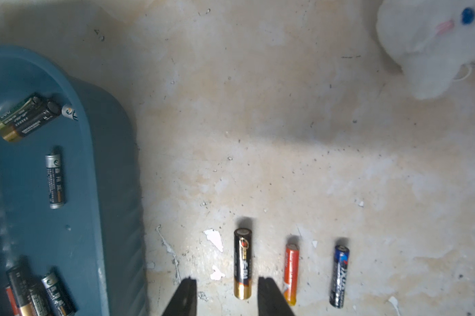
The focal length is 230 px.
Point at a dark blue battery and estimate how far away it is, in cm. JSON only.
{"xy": [340, 276], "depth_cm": 16.6}
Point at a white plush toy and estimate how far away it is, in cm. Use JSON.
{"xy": [449, 21], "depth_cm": 11.4}
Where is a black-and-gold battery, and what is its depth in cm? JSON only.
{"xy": [242, 263], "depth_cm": 17.1}
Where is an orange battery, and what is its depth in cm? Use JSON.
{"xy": [290, 274], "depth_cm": 17.1}
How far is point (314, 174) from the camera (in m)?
0.17
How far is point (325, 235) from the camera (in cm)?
17.3
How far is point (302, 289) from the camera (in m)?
0.18
